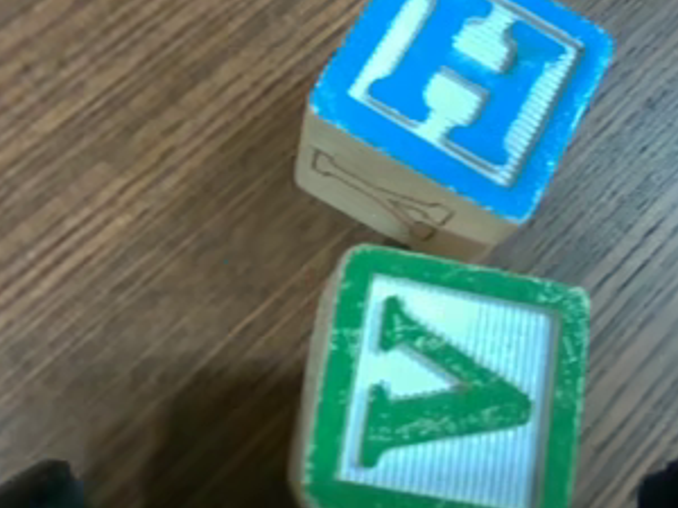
The range from the camera to pixel 62,342 is 109 mm.
A string stretched from pixel 473,123 to pixel 107,398 would measure 65 mm.
In this photo, of pixel 245,387 and pixel 480,123, the one closer to the camera is pixel 480,123.
For pixel 473,123 versus pixel 96,333, closer to the camera is pixel 473,123.
From the lens, pixel 450,220 is about 94 mm away.
From the look of it, pixel 107,398 is 108 mm from the camera.
Pixel 245,387 and pixel 96,333 sit about 23 mm from each other.
